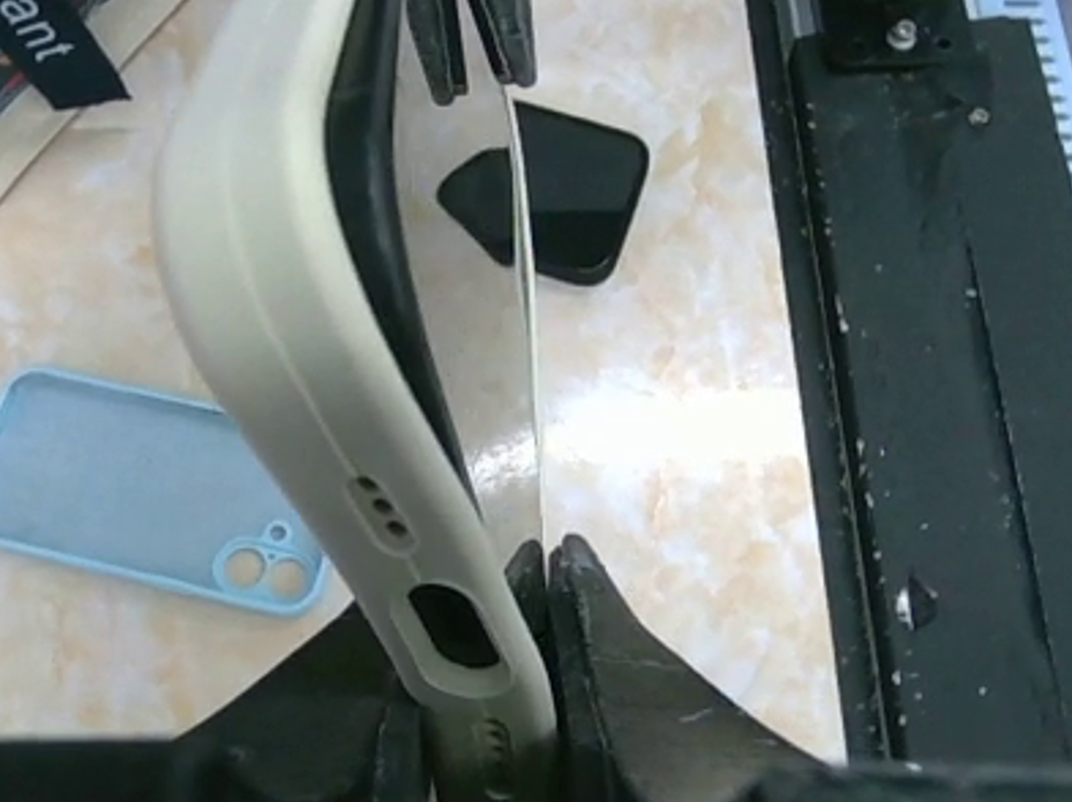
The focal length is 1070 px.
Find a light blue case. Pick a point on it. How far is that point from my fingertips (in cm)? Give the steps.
Where the fingertips would meet: at (495, 561), depth ≈ 14.9 cm
Light blue case: at (113, 478), depth ≈ 43.4 cm
Ahead = object depth - fingertip depth = 43.4 - 14.9 = 28.5 cm
Right of the fingertips ≈ -15.4 cm
Down from the fingertips ≈ 0.3 cm
Distance = √(ahead² + right² + down²) = √(28.5² + (-15.4)² + 0.3²) = 32.4 cm
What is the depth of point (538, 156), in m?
0.48
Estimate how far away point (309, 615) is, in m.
0.42
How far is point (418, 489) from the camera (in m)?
0.08
